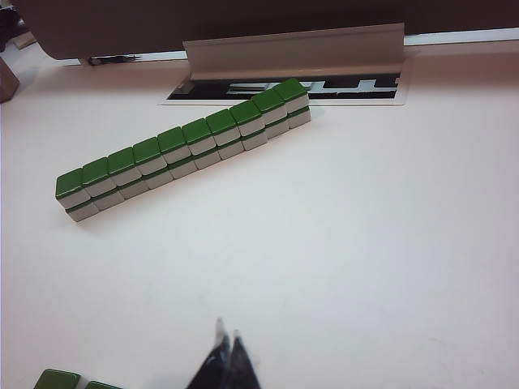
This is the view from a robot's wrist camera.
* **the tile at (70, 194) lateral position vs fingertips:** Left 8.9 inches
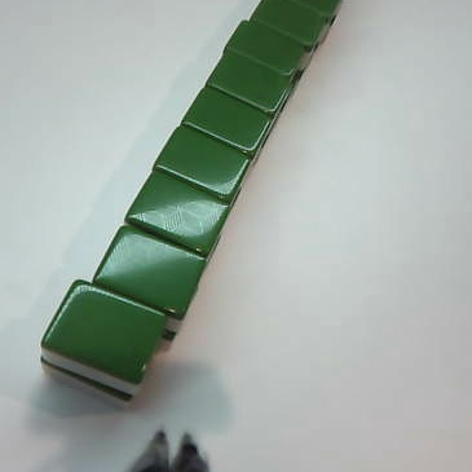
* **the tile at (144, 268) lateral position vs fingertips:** Left 1.2 inches
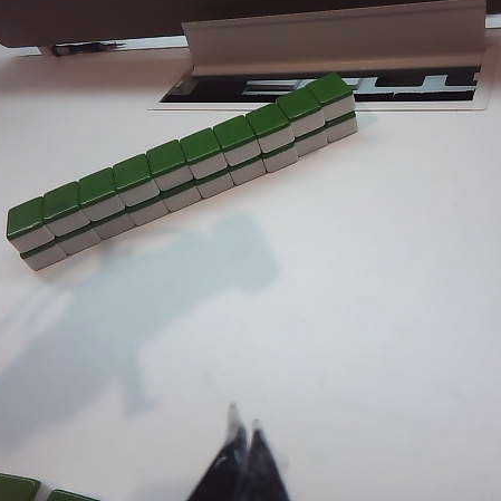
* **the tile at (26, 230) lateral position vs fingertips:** Left 8.9 inches
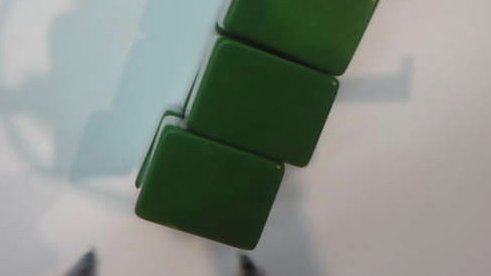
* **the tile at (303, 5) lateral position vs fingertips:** Right 1.5 inches
